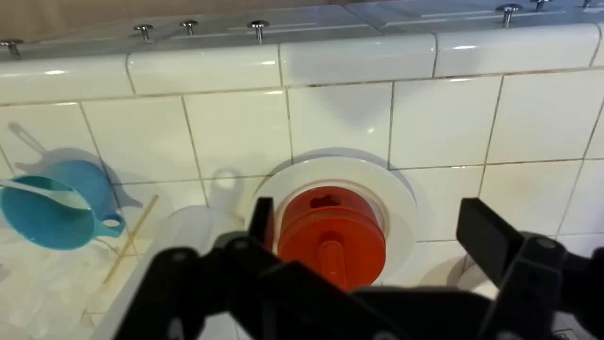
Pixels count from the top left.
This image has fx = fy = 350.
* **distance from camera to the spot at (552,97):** 37 cm.
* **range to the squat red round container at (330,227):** 35 cm.
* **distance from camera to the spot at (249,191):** 42 cm.
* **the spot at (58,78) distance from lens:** 36 cm.
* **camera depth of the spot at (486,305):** 9 cm.
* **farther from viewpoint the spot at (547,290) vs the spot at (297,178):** The spot at (297,178).
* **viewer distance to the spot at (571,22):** 34 cm.
